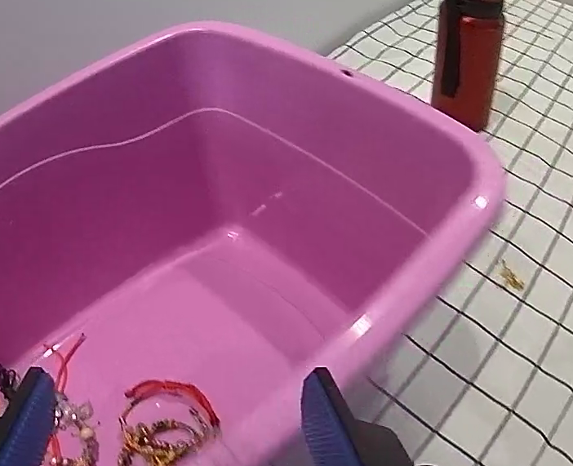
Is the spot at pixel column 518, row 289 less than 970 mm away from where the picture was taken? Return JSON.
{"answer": true}
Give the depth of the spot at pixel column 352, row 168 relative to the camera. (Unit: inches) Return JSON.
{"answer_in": 12}
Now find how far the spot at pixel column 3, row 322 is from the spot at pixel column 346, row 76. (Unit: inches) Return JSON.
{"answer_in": 12}
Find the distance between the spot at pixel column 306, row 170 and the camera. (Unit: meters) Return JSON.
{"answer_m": 0.33}
